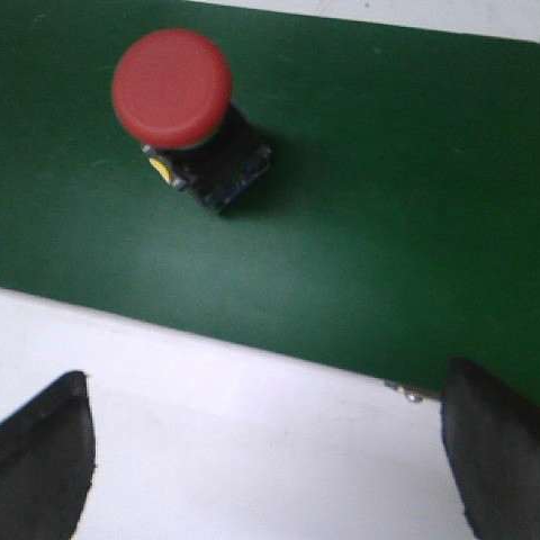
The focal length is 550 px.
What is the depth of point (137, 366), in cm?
30.4
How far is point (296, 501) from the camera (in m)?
0.28
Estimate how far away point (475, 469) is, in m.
0.10
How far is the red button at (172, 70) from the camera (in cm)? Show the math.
Real size ≈ 3.5 cm
Opposite edges: (172, 29), (172, 147)
Size in the image = 147 − 29 = 118 px
Depth = focal length × real size / size in the image = 550 × 3.5 / 118 = 16.3 cm
